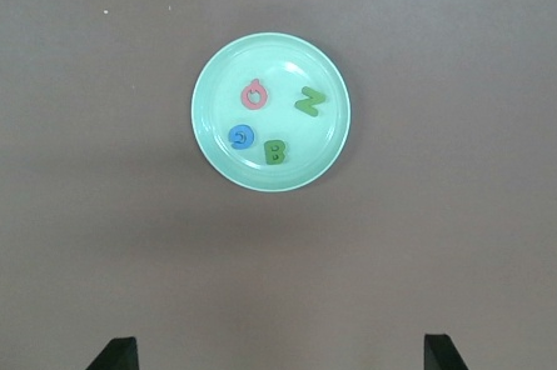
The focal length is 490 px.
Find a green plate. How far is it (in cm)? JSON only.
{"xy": [286, 66], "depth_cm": 61.3}
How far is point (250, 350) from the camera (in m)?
0.697
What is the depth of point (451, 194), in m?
0.643
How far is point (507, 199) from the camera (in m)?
0.642
